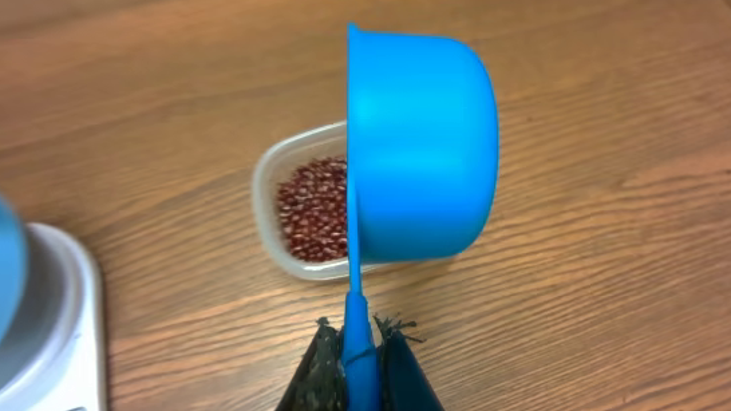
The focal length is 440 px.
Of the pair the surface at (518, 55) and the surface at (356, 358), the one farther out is the surface at (518, 55).
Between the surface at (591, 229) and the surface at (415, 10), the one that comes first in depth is the surface at (591, 229).
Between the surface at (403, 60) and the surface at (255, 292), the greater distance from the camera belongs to the surface at (255, 292).
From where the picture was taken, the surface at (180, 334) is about 35.8 cm away.
